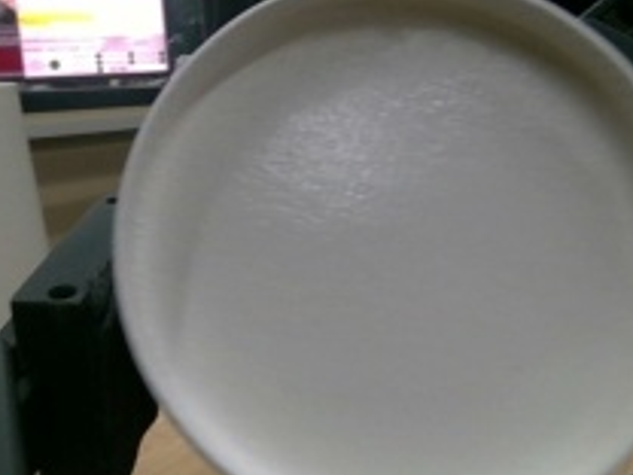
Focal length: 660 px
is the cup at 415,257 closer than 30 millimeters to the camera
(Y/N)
N

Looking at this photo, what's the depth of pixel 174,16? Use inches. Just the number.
82.5

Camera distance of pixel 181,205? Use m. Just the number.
0.077

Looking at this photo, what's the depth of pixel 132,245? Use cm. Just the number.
7.5

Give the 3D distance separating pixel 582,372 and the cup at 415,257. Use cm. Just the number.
2.1

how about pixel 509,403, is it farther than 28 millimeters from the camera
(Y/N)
Y

